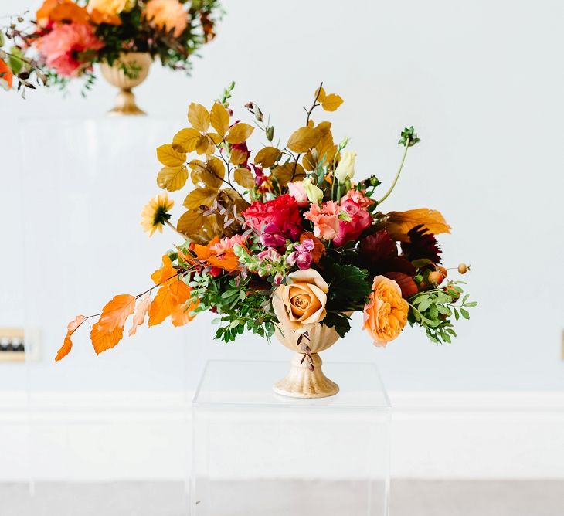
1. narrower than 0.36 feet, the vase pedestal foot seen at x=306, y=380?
yep
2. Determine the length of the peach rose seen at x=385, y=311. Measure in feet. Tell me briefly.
About 0.3 feet, I think.
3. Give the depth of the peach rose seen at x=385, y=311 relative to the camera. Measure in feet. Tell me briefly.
It's about 4.2 feet away.
